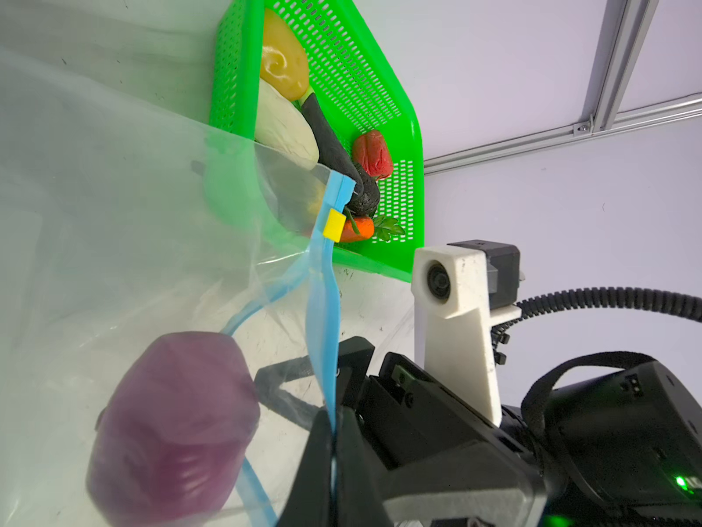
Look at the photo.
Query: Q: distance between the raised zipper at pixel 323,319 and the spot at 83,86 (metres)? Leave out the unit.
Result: 0.234
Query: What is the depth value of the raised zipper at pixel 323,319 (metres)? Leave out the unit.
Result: 0.091
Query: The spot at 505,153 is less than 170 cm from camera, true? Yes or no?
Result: yes
